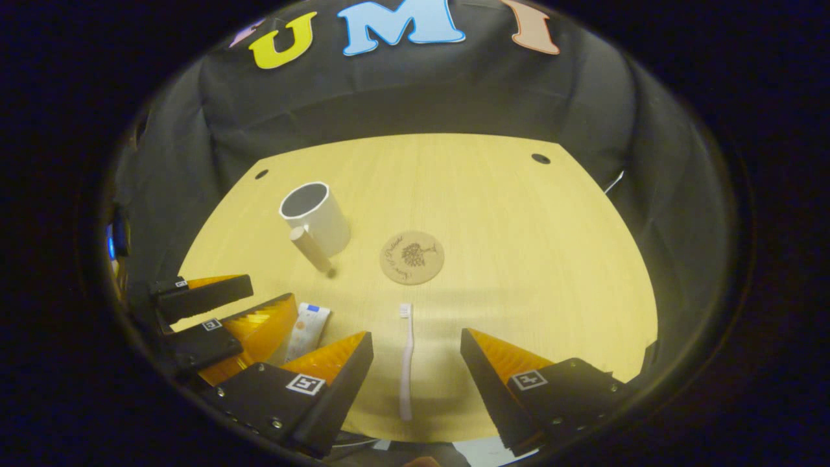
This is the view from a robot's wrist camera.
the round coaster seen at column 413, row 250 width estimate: 3.4 in.
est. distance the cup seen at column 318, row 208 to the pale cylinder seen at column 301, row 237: 2.0 in.
